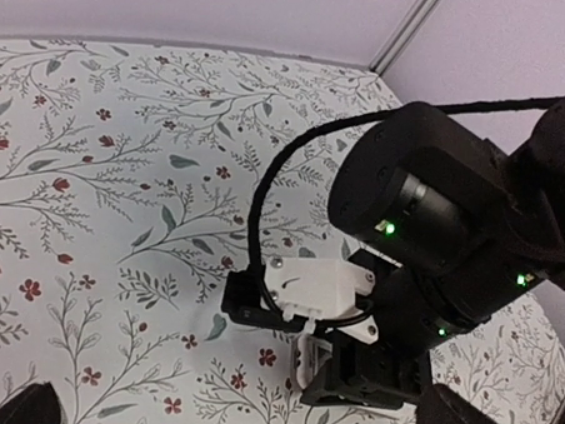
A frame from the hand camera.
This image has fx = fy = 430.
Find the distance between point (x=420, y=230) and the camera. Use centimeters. Around 18 cm.
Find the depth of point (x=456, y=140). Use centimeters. Around 17 cm.
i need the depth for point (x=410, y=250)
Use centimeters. 19 cm or so.
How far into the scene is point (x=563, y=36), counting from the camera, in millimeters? The depth is 608 mm.
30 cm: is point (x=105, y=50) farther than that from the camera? Yep
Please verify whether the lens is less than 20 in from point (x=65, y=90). Yep
